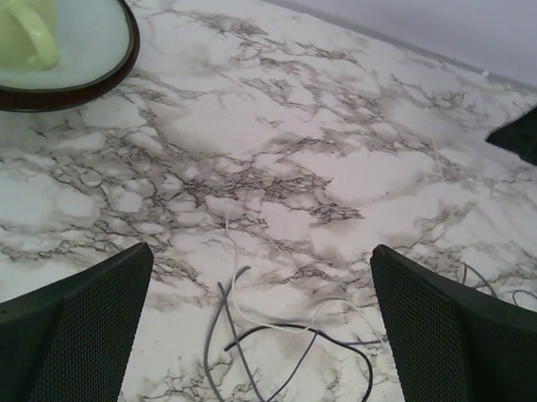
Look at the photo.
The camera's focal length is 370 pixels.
(1) For alignment with the cup at (8, 10), what lateral step should the arm take, in centimetres?
Solution: 17.1 to the left
(2) What's the z-distance of the cup at (8, 10) from the camera, in centimetres? Just the number.
Solution: 25.2
